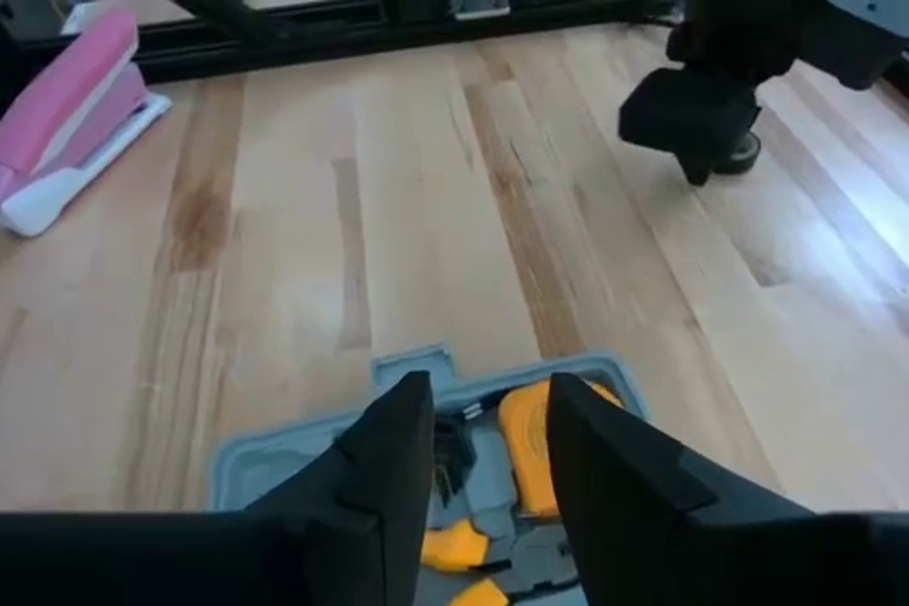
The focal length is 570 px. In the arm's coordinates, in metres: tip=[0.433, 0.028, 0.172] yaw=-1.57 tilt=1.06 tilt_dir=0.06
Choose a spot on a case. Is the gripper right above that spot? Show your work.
Case: at (267, 465)
Going straight down, the gripper lands at: (515, 595)
Error right in the image ≈ -0.114 m
Error up in the image ≈ 0.058 m
Image right, in the arm's axes = (cos(yaw), sin(yaw)) = (cos(-1.57), sin(-1.57)) = (0.001, -1.000)
Image up, in the arm's axes = (-sin(yaw), cos(yaw)) = (1.000, 0.001)
Move = error right × image right + error up × image up = -0.114 × (0.001, -1.000) + 0.058 × (1.000, 0.001) = (0.058, 0.114) m
New position = tip + move = (0.433, 0.028) + (0.058, 0.114) = (0.491, 0.142) m
Length of the move = √(0.058² + 0.114²) = 0.128 m
Lined up (within 0.02 m)? 0.128 ≥ 0.02, so no
